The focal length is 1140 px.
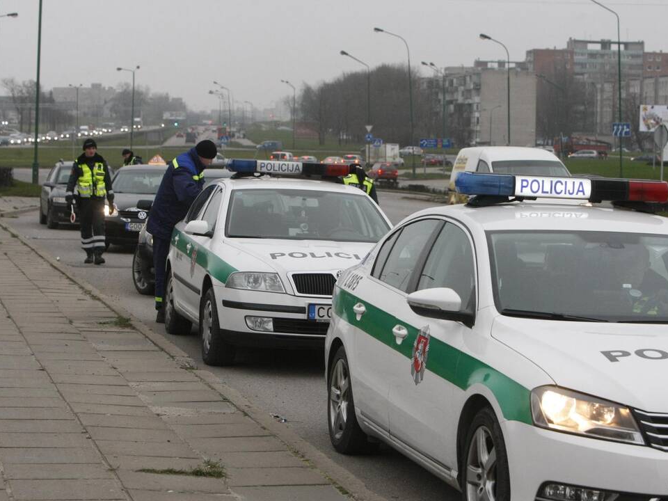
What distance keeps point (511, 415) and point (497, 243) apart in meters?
1.25

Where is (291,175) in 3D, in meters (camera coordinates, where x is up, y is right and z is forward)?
(0.77, -0.43, 11.72)

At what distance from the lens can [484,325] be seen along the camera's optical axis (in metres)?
4.89

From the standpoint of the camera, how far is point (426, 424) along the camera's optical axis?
17.4 ft

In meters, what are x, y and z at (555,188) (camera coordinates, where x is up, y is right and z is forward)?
(0.32, 1.16, 5.98)

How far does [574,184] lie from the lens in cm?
603

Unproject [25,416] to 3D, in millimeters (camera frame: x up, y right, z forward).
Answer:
(-964, -1792, 6598)

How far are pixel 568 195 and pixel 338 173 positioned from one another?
18.6ft

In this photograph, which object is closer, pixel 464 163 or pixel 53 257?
pixel 53 257

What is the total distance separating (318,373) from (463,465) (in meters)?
4.77

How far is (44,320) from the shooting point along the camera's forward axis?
11.1 m

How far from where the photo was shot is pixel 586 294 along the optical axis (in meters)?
5.13

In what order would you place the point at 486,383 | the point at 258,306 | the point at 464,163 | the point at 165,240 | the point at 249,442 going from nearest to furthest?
1. the point at 486,383
2. the point at 249,442
3. the point at 258,306
4. the point at 165,240
5. the point at 464,163

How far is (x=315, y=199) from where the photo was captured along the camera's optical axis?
1073 cm

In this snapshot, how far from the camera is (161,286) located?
11985mm

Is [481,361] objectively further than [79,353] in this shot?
No

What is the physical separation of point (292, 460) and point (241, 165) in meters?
5.92

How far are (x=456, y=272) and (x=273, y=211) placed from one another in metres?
5.22

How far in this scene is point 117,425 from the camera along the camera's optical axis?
656 cm

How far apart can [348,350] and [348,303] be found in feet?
1.00

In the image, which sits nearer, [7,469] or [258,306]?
[7,469]

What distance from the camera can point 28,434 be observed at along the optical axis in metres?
6.14

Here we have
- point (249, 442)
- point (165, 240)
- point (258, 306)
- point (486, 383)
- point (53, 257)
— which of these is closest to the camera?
point (486, 383)
